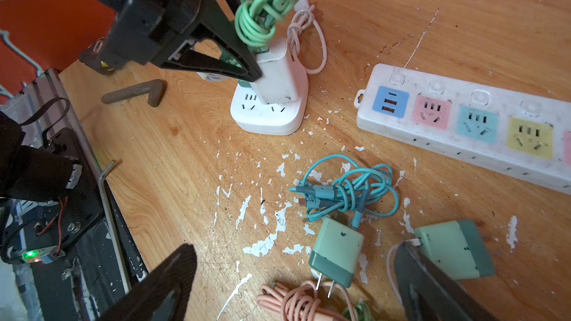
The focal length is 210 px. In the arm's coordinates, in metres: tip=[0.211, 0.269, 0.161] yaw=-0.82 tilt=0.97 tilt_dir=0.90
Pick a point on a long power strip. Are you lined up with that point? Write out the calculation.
Long power strip: at (536, 139)
Where the gripper would land, going straight down: (320, 252)
Error right in the picture ≈ 0.209 m
Error up in the picture ≈ 0.086 m
Picture right, in the arm's axes = (cos(yaw), sin(yaw)) = (cos(-0.82), sin(-0.82)) = (0.682, -0.731)
Picture up, in the arm's axes = (-sin(yaw), cos(yaw)) = (0.731, 0.682)
Move = error right · picture right + error up · picture up = 0.209 · (0.682, -0.731) + 0.086 · (0.731, 0.682) = (0.205, -0.094) m
Goal = tip + move = (0.211, 0.269) + (0.205, -0.094) = (0.416, 0.175) m
Length of the move = √(0.205² + (-0.094)²) = 0.226 m
Lined up (within 0.02 m)? 0.226 ≥ 0.02, so no
